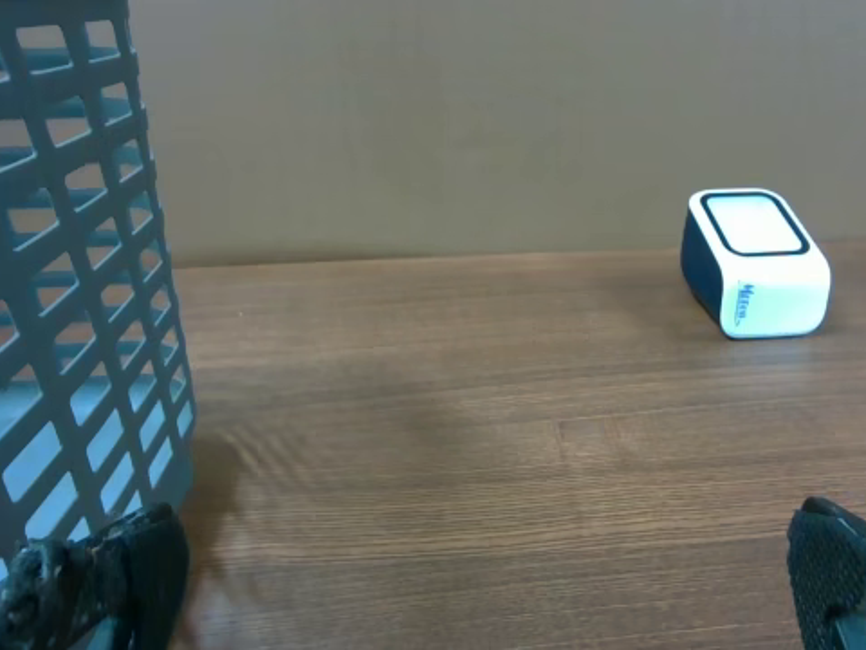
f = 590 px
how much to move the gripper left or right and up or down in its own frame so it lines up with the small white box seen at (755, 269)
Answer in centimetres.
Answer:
20.1 centimetres right and 8.6 centimetres down
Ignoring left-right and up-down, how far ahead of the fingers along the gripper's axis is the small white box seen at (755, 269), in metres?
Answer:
approx. 0.351 metres
